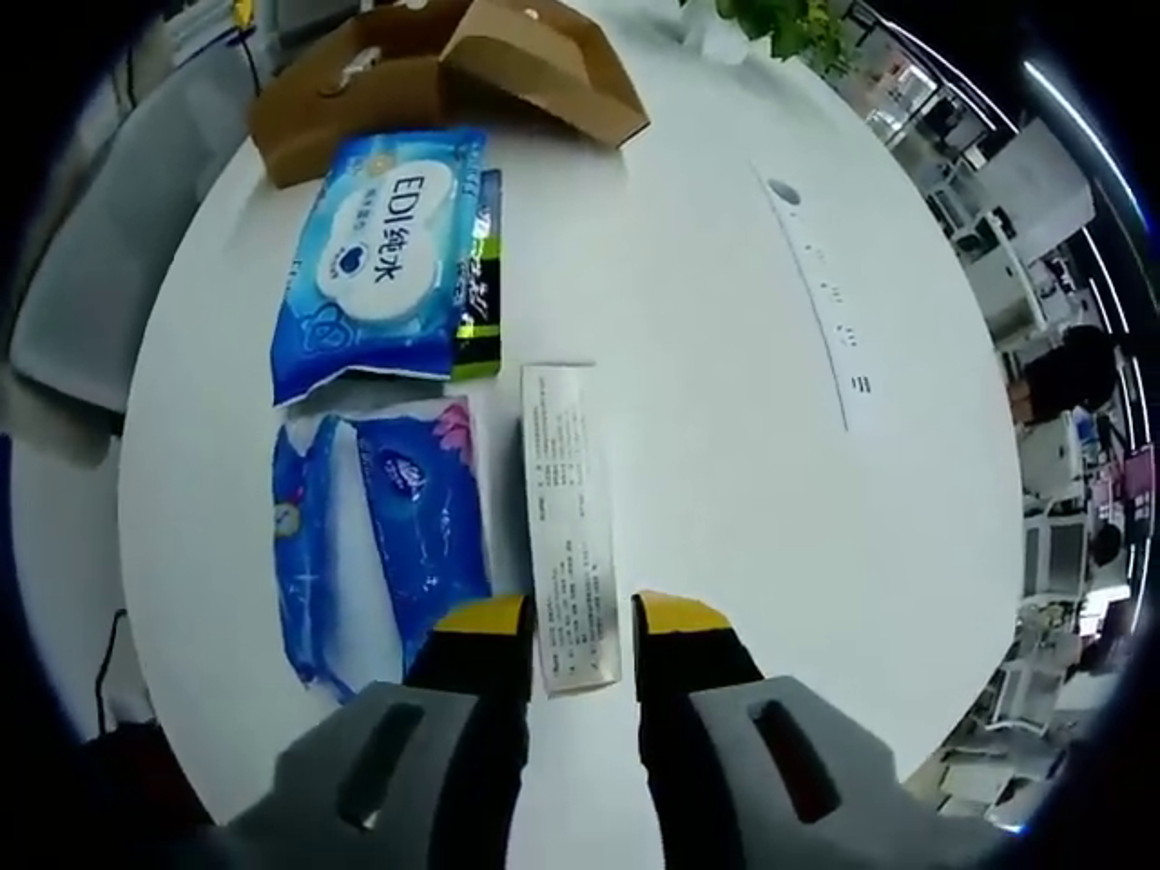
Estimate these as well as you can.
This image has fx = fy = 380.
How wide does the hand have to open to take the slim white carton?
1.1 inches
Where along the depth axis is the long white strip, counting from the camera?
10.2 inches
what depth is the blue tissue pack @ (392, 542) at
4.5 inches
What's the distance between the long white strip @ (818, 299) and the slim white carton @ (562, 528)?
11.1 inches
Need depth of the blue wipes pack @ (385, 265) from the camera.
6.3 inches
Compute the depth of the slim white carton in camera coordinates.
4.8 inches
